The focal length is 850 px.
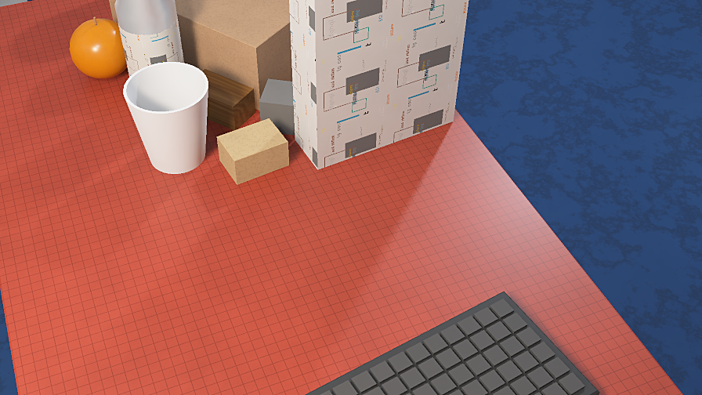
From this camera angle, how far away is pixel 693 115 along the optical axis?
2184 millimetres

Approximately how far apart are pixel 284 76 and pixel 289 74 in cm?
1.2

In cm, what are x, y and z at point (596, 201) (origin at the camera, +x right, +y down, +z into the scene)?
(56.4, 0.8, 196.0)

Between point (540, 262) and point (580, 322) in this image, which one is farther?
point (540, 262)

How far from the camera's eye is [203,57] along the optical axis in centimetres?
101.7

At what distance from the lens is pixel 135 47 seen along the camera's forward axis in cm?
93.4

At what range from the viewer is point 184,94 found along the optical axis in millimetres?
942

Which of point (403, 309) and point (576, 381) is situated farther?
point (403, 309)

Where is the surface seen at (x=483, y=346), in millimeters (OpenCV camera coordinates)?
(118, 132, 762)

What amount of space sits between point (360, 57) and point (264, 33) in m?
0.156

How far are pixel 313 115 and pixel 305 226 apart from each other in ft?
0.383

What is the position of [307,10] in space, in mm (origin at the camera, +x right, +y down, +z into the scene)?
(-42, -179, 816)

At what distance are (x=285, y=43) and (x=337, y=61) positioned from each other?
0.163 metres

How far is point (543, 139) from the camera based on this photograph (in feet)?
6.919

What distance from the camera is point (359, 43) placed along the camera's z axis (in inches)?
33.64

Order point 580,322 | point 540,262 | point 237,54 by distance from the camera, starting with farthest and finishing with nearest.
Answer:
point 237,54, point 540,262, point 580,322

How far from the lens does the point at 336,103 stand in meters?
0.893

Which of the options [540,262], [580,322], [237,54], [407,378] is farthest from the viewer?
[237,54]

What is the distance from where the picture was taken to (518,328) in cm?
77.6

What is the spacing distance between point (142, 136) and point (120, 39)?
178 millimetres

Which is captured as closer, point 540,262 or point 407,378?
point 407,378

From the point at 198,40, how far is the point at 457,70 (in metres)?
0.305

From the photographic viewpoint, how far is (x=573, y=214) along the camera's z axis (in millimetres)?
1929
